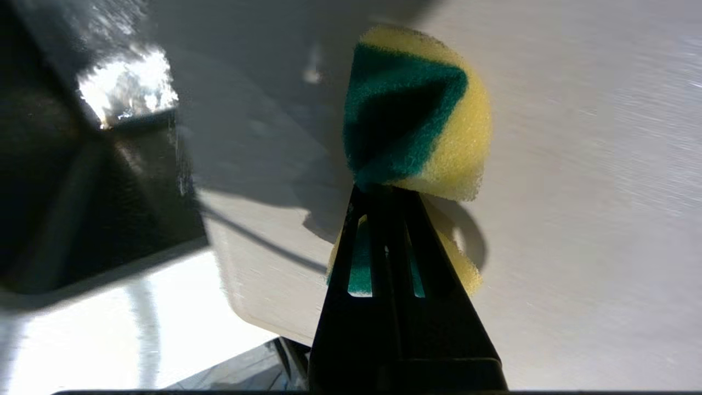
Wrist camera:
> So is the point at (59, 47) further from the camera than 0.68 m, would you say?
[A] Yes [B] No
B
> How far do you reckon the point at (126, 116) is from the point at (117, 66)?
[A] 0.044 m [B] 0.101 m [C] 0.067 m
A
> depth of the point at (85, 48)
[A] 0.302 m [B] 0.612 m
A
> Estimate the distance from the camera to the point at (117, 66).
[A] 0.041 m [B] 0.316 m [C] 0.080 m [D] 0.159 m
B
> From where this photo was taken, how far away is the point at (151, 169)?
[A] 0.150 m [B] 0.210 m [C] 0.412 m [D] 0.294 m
D
